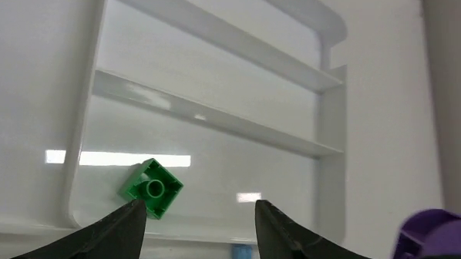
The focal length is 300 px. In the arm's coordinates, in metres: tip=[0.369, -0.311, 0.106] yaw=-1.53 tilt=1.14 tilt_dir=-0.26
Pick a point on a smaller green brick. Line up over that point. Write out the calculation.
Smaller green brick: at (151, 183)
Where the gripper would land: (151, 211)
Offset right in the picture ≈ 0.001 m
Offset up in the picture ≈ 0.020 m
Picture right, in the arm's axes = (cos(yaw), sin(yaw)) = (cos(-1.53), sin(-1.53)) = (0.041, -0.999)
Picture up, in the arm's axes = (-sin(yaw), cos(yaw)) = (0.999, 0.041)
Move = offset right × picture right + offset up × picture up = 0.001 × (0.041, -0.999) + 0.020 × (0.999, 0.041) = (0.020, 0.000) m
Goal = tip + move = (0.369, -0.311) + (0.020, 0.000) = (0.389, -0.311) m
Length of the move = √(0.020² + 0.000²) = 0.02000 m
Lined up before the move (within 0.02 m)? 0.02000 ≥ 0.02, so no
